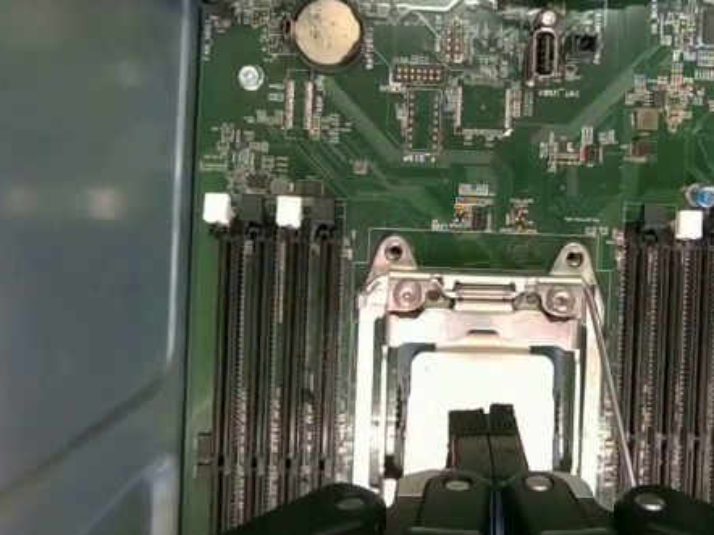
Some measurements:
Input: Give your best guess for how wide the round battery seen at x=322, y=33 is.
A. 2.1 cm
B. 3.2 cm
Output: A
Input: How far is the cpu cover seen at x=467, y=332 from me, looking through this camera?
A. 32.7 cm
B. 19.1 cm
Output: B
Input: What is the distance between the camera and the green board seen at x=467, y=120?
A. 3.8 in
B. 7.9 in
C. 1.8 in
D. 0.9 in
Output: B
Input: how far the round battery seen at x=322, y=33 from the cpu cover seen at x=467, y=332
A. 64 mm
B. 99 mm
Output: B
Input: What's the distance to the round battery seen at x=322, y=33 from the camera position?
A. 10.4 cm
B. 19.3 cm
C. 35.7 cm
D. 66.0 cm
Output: B
